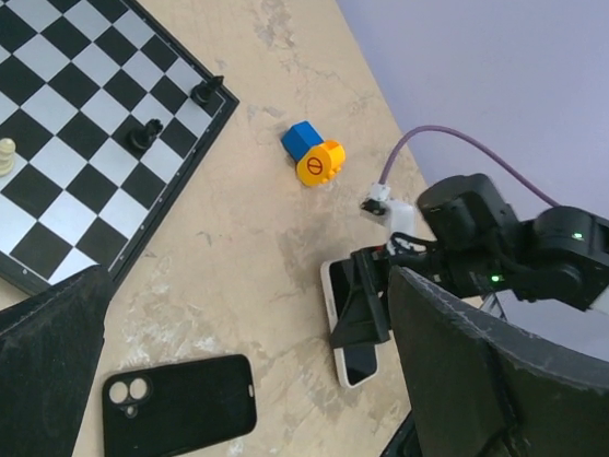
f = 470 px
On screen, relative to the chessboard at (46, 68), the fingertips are lower.
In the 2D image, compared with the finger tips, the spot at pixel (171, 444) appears lower.
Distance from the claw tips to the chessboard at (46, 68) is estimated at 0.37 m.
